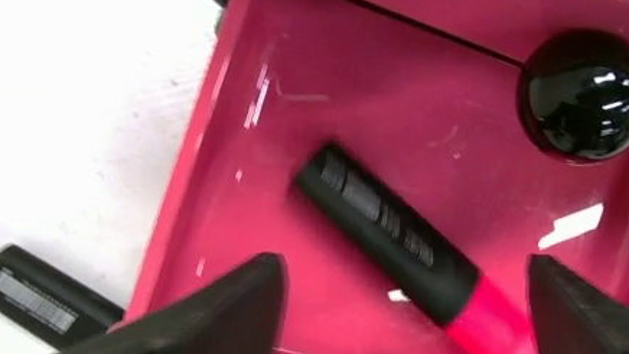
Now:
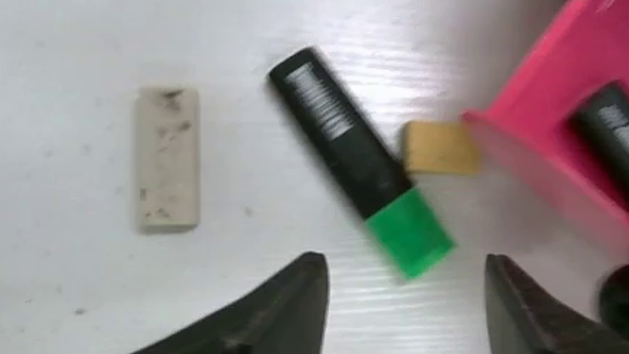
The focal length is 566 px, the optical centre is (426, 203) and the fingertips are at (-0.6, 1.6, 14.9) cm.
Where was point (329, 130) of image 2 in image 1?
[56, 325]
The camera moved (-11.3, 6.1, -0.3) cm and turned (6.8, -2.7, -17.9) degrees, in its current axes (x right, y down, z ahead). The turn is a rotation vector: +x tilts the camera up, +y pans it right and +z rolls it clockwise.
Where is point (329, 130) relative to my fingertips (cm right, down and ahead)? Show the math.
Match in image 1: (56, 325)
Lens distortion: small
Without the rotation = (56, 325) rotated by (-6.8, 2.7, 17.9) degrees = (56, 275)
Shift in x = 56 - 329 = -273 px
Pixels from centre = 56 - 426 = -370 px
Depth = (focal length * move right - pixels from centre * move ahead) / shift = (566 * (-11.3) - (-370) * (-0.3)) / (-273) = (-6395.8 - 111) / (-273) = -6506.8 / (-273) = 23.8 cm
Right of the camera = (x - centre x) * depth / focal length = (329 - 426) * 23.8 / 566 = -4.1 cm
Down from the camera = (y - centre y) * depth / focal length = (130 - 203) * 23.8 / 566 = -3.1 cm
From the fingertips = (right, down, depth) - fingertips = (-4.1, -3.1, 23.8) - (-0.6, 1.6, 14.9) = (-3.5, -4.7, 8.9) cm
If I closed now, would that point be between the fingertips? no
